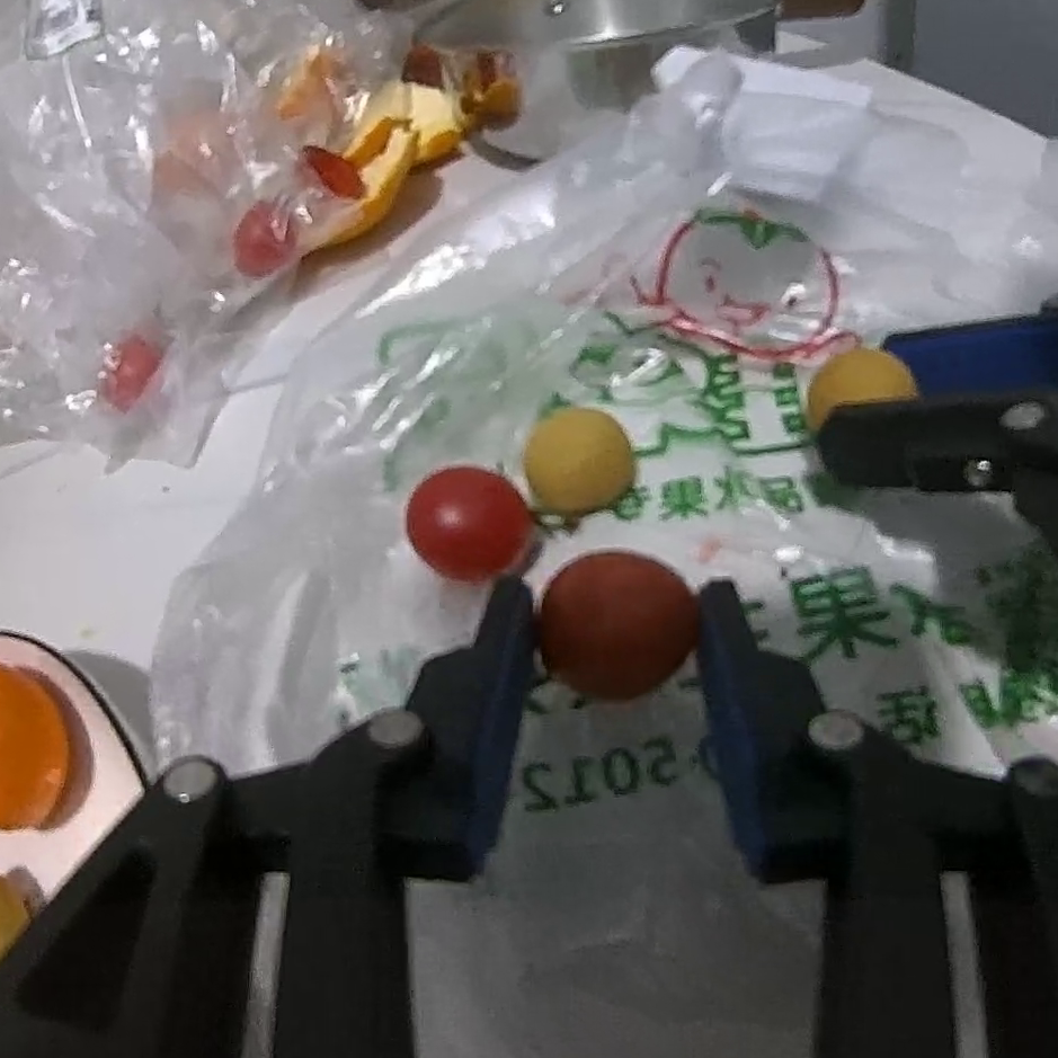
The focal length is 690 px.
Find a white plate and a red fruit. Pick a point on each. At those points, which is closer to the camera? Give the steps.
White plate: at (104, 772), depth ≈ 11.6 cm
Red fruit: at (467, 517), depth ≈ 14.0 cm
Depths: 11.6 < 14.0
Answer: white plate
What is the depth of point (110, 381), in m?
0.200
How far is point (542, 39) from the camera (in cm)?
23.5
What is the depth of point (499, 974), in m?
0.098
